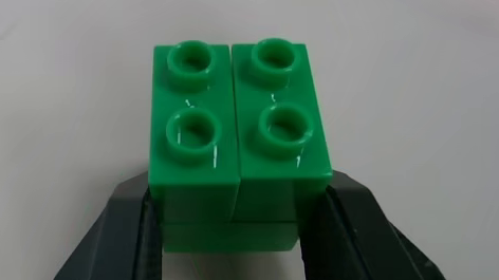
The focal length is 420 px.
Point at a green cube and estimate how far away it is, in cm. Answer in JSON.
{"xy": [193, 171], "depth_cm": 7.7}
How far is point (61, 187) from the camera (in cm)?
11.3
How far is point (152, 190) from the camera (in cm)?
7.8
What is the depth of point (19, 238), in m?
0.104
